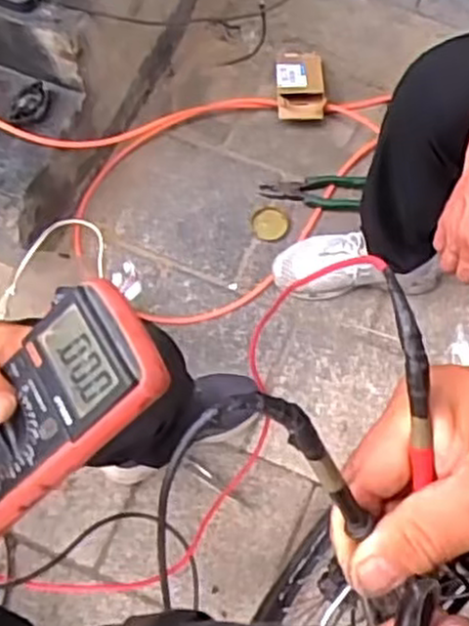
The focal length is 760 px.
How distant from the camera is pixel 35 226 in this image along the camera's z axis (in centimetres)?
119.4

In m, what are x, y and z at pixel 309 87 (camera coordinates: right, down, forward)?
(0.139, -0.419, 1.384)

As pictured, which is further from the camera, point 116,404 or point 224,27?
point 224,27

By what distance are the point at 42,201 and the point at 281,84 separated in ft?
1.63

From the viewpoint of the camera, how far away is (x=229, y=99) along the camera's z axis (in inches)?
54.22

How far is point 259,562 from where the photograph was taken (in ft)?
3.64

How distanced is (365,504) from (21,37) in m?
1.00

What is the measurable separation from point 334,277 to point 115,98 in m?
0.48

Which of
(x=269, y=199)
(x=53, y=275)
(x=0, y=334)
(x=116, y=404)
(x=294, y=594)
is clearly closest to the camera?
(x=116, y=404)

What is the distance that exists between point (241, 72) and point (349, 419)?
68.5cm

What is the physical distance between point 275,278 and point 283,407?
0.96 meters

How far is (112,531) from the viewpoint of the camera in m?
1.11

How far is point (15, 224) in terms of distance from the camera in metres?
1.15

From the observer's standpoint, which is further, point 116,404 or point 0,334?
point 0,334

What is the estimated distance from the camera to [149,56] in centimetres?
133.7

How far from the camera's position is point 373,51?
56.39 inches

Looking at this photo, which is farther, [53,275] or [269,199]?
[269,199]

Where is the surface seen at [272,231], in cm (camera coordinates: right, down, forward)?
(6.5, -14.1, 130.4)

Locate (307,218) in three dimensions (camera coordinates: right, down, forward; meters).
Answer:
(0.126, -0.165, 1.302)

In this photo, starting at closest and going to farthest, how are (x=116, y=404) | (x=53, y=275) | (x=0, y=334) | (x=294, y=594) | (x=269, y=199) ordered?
(x=116, y=404) < (x=0, y=334) < (x=294, y=594) < (x=53, y=275) < (x=269, y=199)

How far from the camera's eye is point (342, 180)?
1.31 m

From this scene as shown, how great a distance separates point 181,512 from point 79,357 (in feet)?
2.40

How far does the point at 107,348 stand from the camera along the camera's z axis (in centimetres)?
44.4
